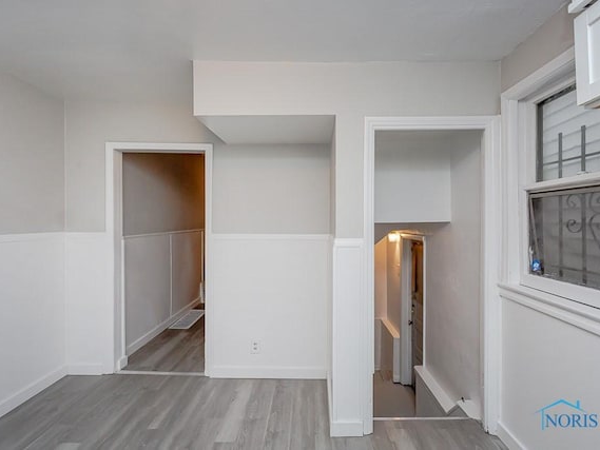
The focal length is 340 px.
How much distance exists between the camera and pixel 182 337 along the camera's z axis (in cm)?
416

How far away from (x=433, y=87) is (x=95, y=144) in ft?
9.40

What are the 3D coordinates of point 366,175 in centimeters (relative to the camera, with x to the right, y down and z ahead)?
(43, -32, 220)

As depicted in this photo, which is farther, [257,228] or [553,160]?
[257,228]

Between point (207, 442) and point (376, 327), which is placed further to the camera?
point (376, 327)

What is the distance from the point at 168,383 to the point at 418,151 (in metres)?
2.92

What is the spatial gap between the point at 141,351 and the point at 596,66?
4.20 m

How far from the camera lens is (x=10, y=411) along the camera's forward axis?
2539 mm

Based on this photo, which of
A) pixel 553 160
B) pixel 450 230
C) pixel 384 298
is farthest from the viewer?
pixel 384 298

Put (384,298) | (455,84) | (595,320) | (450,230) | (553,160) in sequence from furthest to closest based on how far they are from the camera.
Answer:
1. (384,298)
2. (450,230)
3. (455,84)
4. (553,160)
5. (595,320)

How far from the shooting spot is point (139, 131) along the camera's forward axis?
10.3ft

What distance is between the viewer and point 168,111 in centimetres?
312

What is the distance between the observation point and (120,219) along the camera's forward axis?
3.31 m

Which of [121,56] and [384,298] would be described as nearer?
[121,56]

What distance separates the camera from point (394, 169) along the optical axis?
9.40 ft

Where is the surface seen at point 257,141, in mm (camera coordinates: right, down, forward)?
(-361, -722, 2987)

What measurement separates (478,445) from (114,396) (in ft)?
8.70

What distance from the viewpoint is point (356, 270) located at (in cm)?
222

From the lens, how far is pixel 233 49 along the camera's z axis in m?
2.04

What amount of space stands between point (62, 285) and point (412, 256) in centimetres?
374

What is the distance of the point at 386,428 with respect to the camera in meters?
2.25

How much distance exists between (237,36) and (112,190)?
199 cm

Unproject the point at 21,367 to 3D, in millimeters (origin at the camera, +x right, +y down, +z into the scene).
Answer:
(-2084, 1069, 2667)
